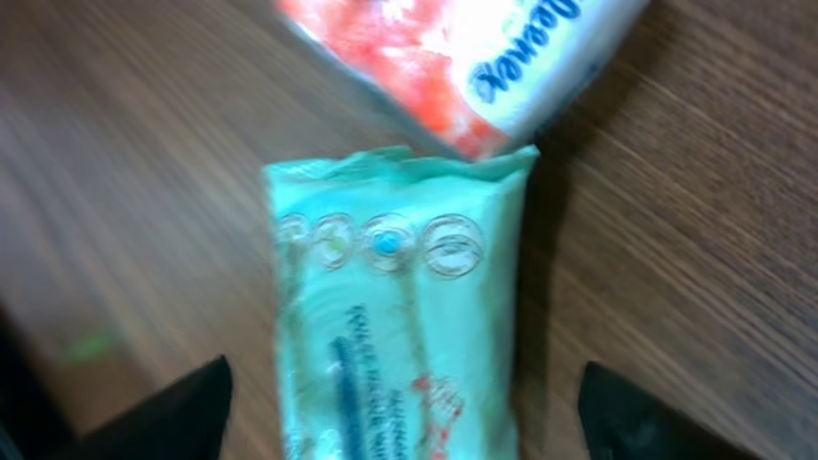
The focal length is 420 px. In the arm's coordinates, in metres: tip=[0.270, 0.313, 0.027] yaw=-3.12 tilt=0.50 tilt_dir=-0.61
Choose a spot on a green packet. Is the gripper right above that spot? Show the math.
Green packet: at (396, 225)
Going straight down, the gripper lands at: (422, 360)
Gap right in the image ≈ -0.007 m
Gap up in the image ≈ 0.034 m
Image right, in the arm's axes = (cos(yaw), sin(yaw)) = (cos(-3.12), sin(-3.12)) = (-1.000, -0.022)
Image up, in the arm's axes = (-sin(yaw), cos(yaw)) = (0.022, -1.000)
Move = gap right · image right + gap up · image up = -0.007 · (-1.000, -0.022) + 0.034 · (0.022, -1.000) = (0.008, -0.034) m
Goal = tip + move = (0.270, 0.313) + (0.008, -0.034) = (0.278, 0.279) m
Distance to move = √(0.008² + (-0.034)²) = 0.035 m
Lined up (within 0.02 m)? 0.035 ≥ 0.02, so no
